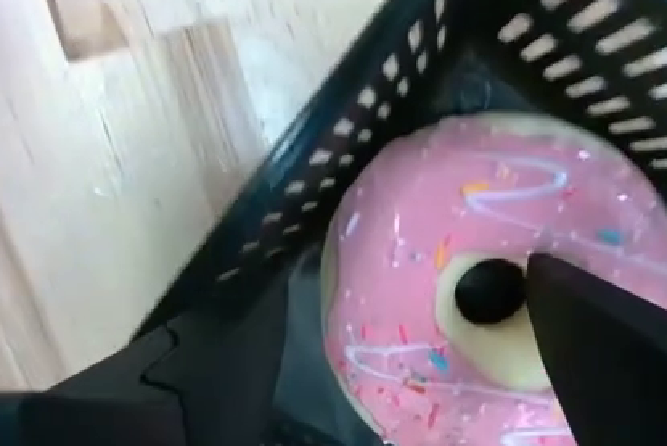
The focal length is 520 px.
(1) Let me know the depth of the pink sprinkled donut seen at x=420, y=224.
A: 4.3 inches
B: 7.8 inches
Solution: A
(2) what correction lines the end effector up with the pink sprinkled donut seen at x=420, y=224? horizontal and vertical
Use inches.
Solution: left: 0.0 inches, up: 0.5 inches
